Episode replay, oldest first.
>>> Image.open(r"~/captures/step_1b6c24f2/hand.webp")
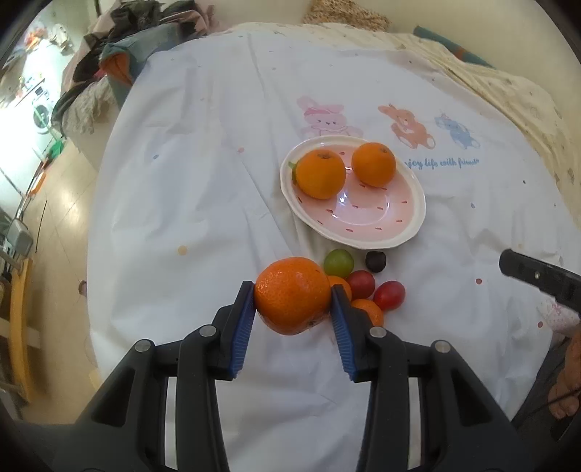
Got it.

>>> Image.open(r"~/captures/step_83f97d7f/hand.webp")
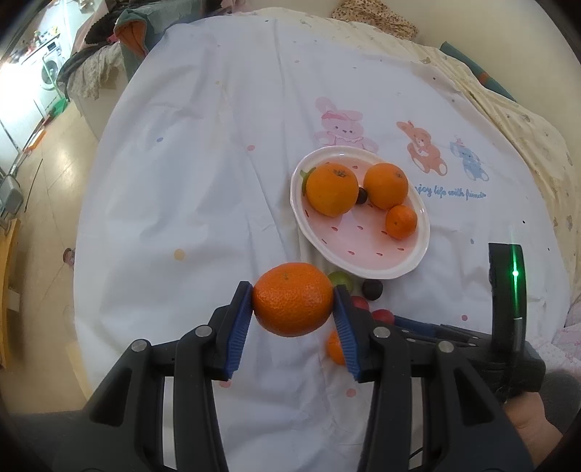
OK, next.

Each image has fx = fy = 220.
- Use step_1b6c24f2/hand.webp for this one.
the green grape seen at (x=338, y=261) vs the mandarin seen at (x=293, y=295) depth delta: 0.12 m
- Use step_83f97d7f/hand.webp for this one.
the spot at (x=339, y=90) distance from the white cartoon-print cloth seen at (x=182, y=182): 0.37 m
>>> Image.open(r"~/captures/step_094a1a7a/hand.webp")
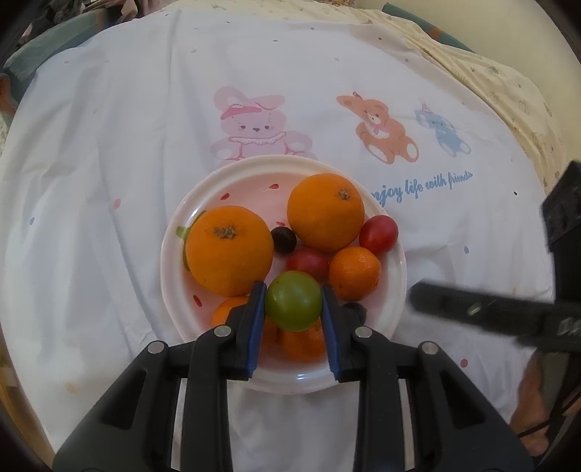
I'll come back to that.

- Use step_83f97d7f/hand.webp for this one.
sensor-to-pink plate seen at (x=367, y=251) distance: 0.26 m
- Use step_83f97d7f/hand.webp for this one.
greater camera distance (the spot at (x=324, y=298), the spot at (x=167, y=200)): The spot at (x=167, y=200)
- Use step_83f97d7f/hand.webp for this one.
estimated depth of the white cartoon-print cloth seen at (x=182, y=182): 0.23 m
